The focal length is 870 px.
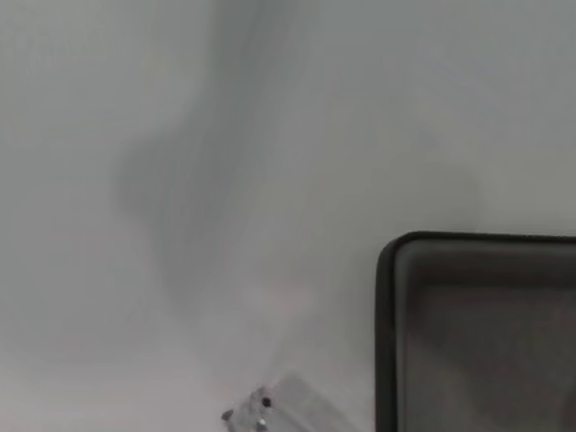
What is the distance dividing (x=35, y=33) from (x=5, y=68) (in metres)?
0.013

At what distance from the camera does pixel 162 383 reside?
0.758 feet

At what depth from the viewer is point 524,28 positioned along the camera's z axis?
0.262 metres

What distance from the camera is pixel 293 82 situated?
0.247 m

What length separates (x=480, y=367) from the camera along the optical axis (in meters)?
0.243

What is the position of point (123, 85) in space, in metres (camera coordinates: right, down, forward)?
(-0.045, -0.036, 0.239)

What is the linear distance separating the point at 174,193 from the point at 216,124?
0.023 m

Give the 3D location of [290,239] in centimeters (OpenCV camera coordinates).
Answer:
(0.1, 0.7, 24.2)

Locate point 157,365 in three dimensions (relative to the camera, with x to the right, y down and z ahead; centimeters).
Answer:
(-3.5, 4.0, 23.1)

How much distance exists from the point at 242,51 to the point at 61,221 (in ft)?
0.228

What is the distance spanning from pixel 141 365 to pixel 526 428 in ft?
0.346

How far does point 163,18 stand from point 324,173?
6.3 cm

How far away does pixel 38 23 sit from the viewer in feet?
0.776

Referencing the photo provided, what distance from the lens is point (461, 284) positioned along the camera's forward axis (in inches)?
9.69

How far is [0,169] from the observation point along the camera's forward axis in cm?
23.0

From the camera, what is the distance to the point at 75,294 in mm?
230

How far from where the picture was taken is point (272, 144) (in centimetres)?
24.4
